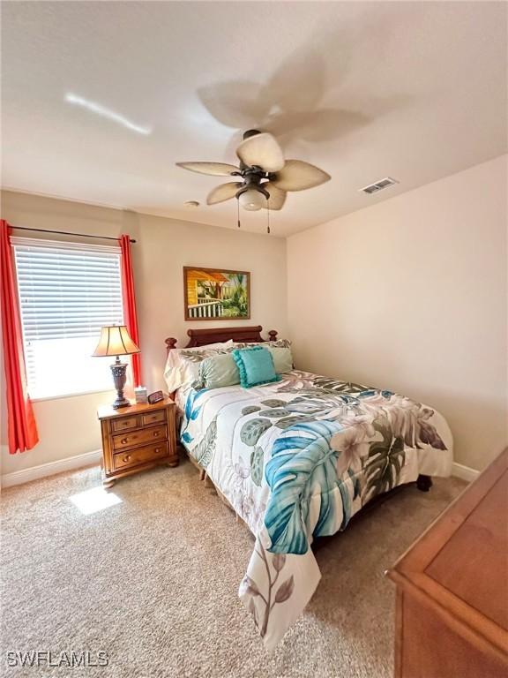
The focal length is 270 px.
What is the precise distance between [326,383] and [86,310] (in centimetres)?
250

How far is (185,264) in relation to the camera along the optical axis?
10.7 feet

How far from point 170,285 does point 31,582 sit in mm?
2591

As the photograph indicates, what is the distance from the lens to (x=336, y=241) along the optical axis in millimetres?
3389

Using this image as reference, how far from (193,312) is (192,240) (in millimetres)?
857

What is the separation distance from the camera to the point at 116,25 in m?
1.08

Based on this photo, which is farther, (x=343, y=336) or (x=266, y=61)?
(x=343, y=336)

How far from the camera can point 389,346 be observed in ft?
9.62

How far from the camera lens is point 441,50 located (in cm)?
123

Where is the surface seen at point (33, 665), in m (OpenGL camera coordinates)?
(-0.94, -1.38, -1.16)

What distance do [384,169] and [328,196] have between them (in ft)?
1.93

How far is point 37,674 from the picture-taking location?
3.72 feet

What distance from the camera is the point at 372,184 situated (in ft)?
8.13

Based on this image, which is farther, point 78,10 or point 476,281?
point 476,281

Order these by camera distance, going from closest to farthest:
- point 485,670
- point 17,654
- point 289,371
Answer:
1. point 485,670
2. point 17,654
3. point 289,371

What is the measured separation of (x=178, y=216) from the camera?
313cm

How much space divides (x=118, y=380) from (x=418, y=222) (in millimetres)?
3196

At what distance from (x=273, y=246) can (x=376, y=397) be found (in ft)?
8.60

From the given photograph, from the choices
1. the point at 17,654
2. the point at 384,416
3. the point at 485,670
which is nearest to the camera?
the point at 485,670

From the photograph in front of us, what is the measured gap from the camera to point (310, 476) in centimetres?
142

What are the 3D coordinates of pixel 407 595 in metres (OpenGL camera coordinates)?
(0.35, -0.58, -0.62)

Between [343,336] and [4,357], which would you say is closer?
[4,357]

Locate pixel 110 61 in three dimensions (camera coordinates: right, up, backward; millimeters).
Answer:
(-640, 1238, -1226)
